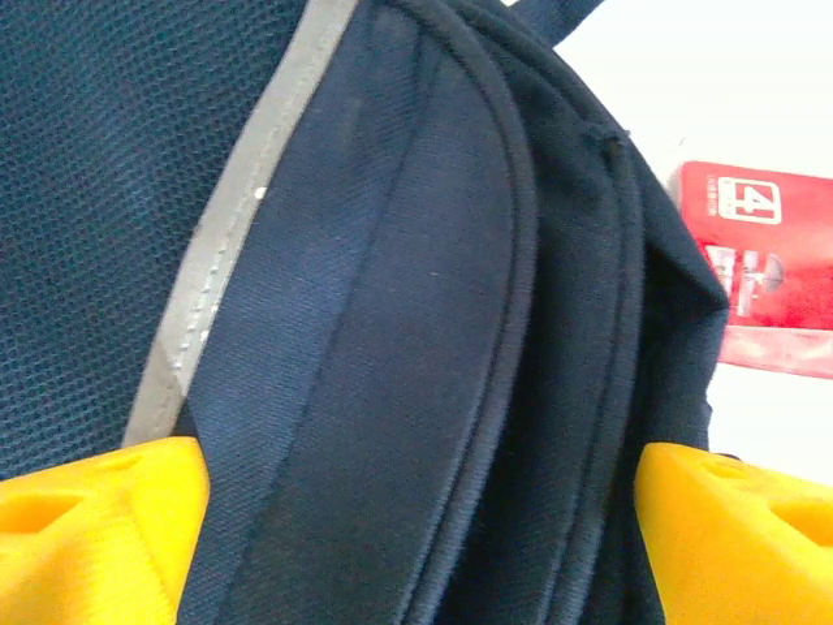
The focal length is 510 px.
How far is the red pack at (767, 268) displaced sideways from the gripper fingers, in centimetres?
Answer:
Right 13.1 centimetres.
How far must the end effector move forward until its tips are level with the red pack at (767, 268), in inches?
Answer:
4.3 inches.
